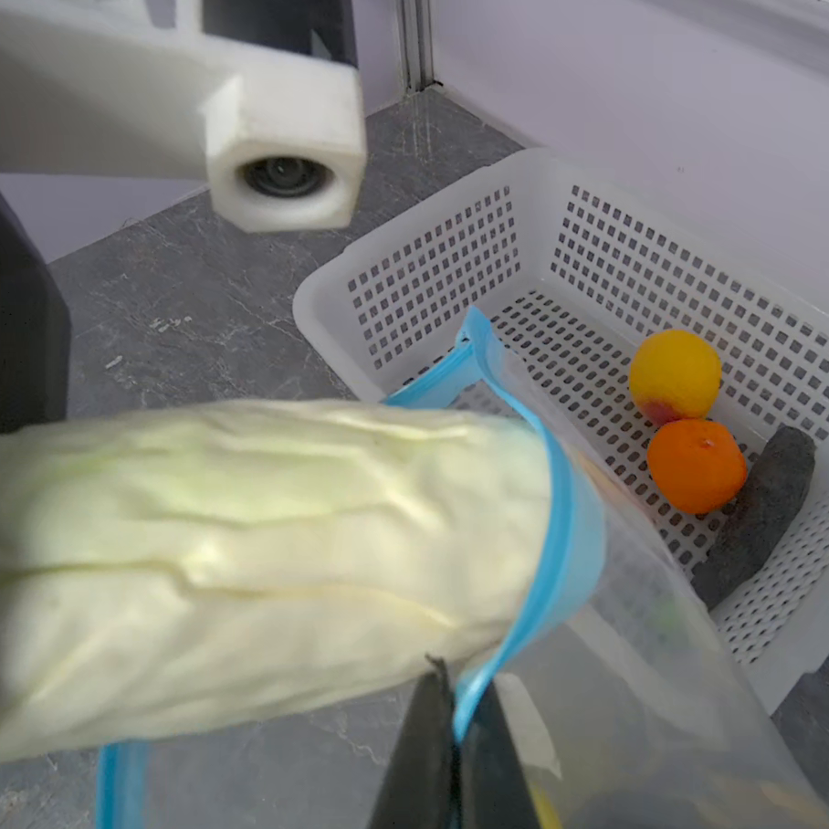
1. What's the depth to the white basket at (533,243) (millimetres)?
Its depth is about 544 mm.
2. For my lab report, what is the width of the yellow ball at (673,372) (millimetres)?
Maybe 60 mm.
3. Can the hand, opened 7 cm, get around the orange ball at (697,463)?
Yes.
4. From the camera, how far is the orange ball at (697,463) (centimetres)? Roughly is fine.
It's roughly 39 cm from the lens.
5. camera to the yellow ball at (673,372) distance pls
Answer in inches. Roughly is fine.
Close to 17 in.
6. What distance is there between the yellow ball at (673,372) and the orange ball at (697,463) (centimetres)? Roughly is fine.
My estimate is 6 cm.
